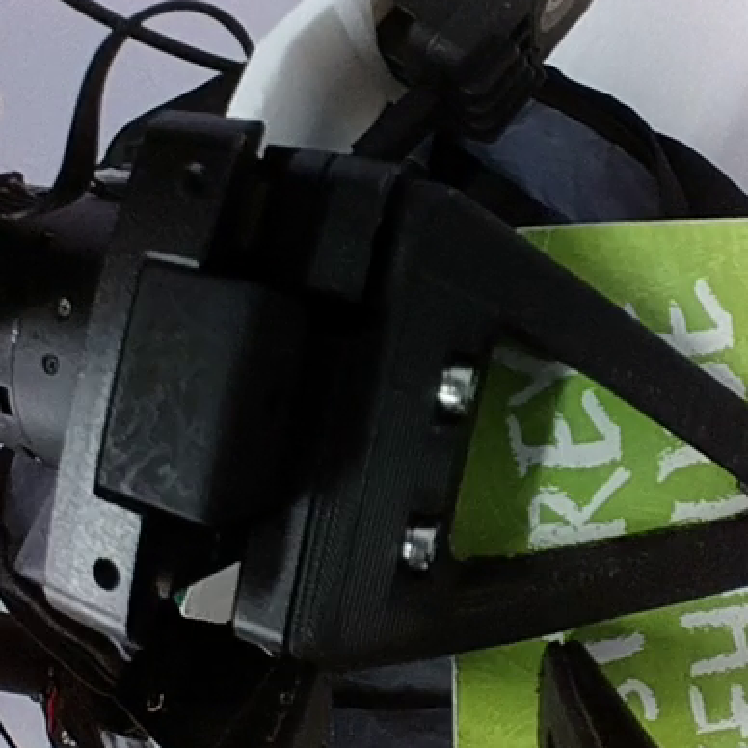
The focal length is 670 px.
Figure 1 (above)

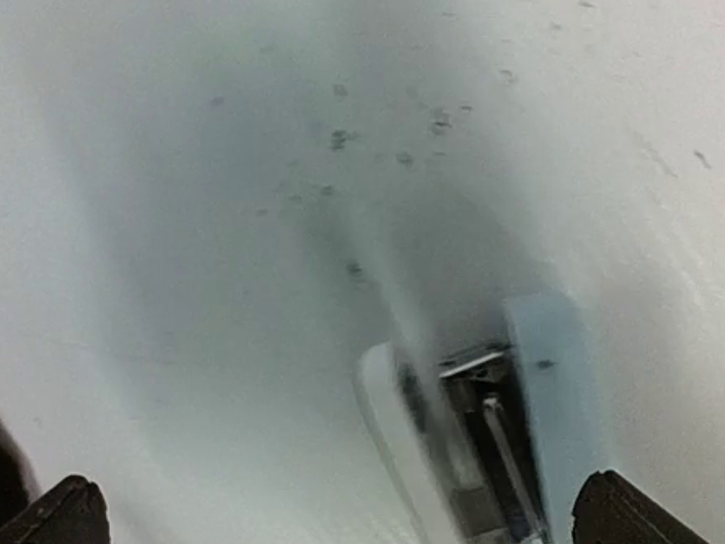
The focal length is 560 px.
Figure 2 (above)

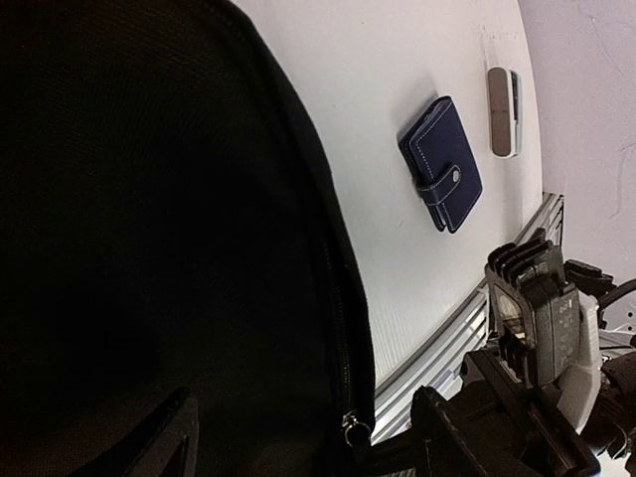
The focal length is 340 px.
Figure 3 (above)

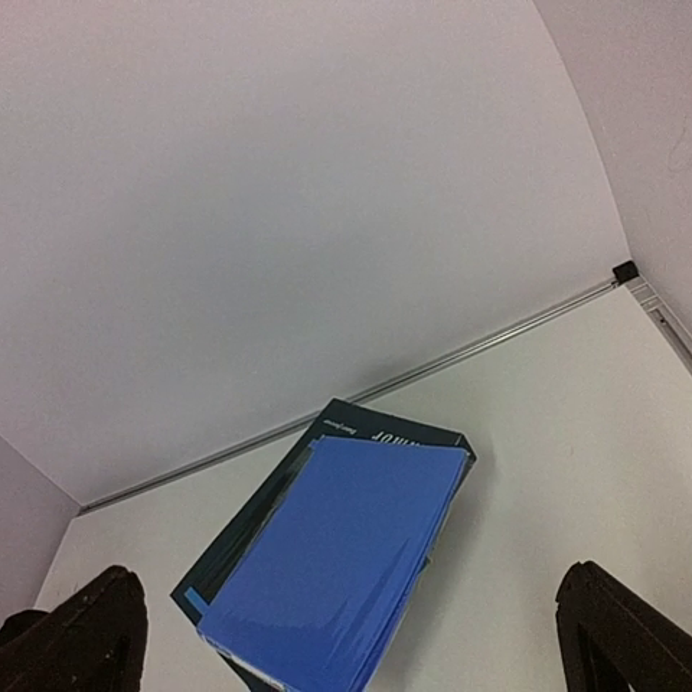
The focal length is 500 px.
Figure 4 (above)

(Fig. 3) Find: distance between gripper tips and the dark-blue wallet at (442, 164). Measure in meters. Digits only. 0.232
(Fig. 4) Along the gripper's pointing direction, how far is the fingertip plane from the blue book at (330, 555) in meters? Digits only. 0.195
